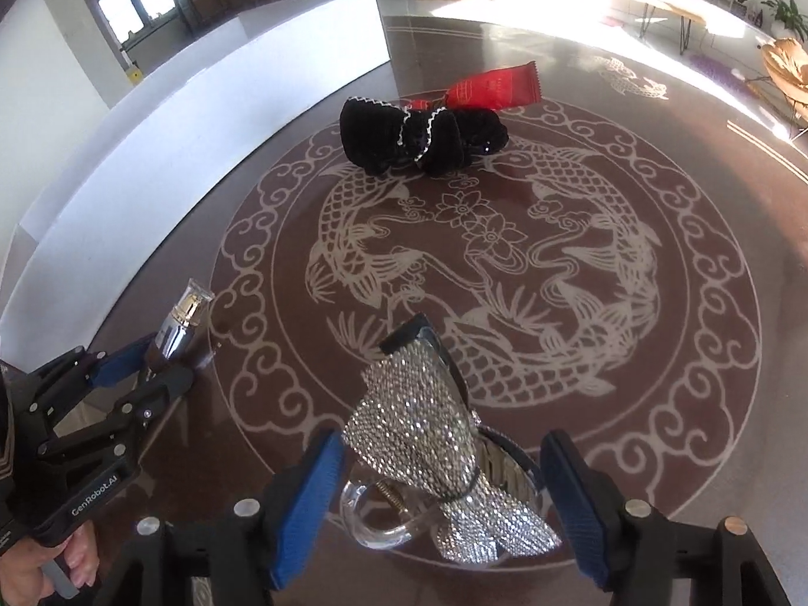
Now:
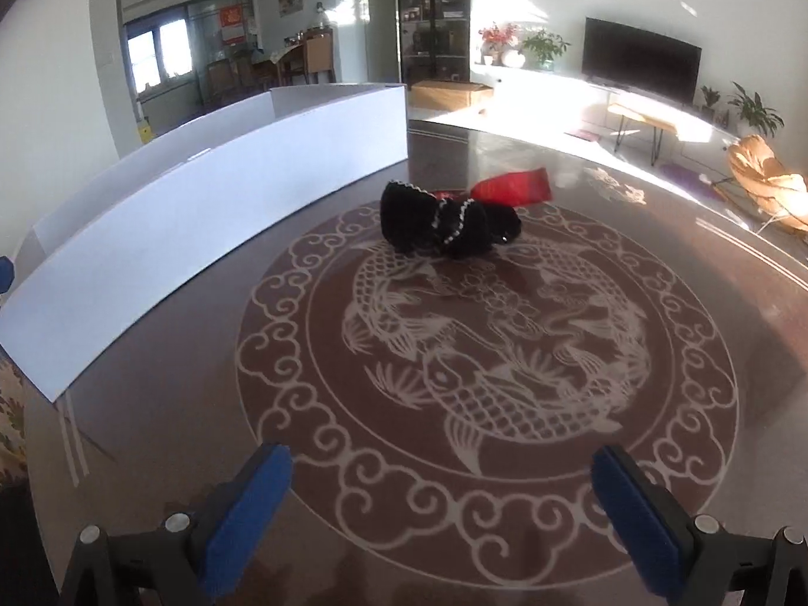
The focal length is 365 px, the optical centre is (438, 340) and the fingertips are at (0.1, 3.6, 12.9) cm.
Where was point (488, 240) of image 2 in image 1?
[466, 153]
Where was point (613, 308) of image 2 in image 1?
[620, 231]
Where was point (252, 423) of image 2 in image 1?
[225, 392]
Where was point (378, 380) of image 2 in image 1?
[340, 334]
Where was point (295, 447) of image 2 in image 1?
[263, 415]
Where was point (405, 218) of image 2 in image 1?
[368, 137]
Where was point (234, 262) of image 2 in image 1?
[206, 210]
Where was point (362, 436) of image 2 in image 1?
[323, 400]
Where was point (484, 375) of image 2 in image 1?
[455, 322]
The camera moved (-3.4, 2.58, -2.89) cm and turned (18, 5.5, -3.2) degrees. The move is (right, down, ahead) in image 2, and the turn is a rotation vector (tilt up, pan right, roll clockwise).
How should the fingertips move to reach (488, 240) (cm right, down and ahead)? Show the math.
Match in image 1: (466, 153)
Lens distortion: noticeable, but triangulation still works here
Corrected for the turn = (466, 153) rotated by (-18, -5.5, 3.2) degrees = (436, 282)
Parallax in x = 436 − 488 = -52 px
Pixels from centre = 436 − 438 = -2 px
Depth = (focal length × move right − pixels from centre × move ahead) / parallax = (365 × (-3.4) − (-2) × (-2.89)) / (-52) = (-1241 − 5.78) / (-52) = -1246.78 / (-52) = 24.0 cm
Right of the camera ≈ 3.4 cm
Down from the camera ≈ -6.9 cm
From the fingertips = (right, down, depth) − fingertips = (3.4, -6.9, 24.0) − (0.1, 3.6, 12.9) = (3.3, -10.5, 11.1) cm
Between the fingers? no
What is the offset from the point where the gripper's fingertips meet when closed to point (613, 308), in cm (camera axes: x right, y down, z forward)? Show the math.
Match in image 1: (620, 231)
Lens distortion: too large to triangulate
Depth ≈ 22.9 cm
Right of the camera ≈ 12.0 cm
Down from the camera ≈ -2.2 cm
From the fingertips = (right, down, depth) − fingertips = (12.0, -2.2, 22.9) − (0.1, 3.6, 12.9) = (11.9, -5.8, 10.0) cm
Between the fingers? no
